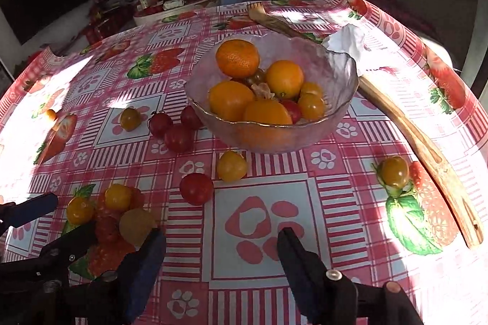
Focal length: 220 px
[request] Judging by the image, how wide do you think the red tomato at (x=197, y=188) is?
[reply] Approx. 2.1 cm
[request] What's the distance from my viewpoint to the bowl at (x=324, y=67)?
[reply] Approx. 16.0 cm
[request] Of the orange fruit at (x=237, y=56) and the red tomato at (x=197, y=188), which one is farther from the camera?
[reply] The orange fruit
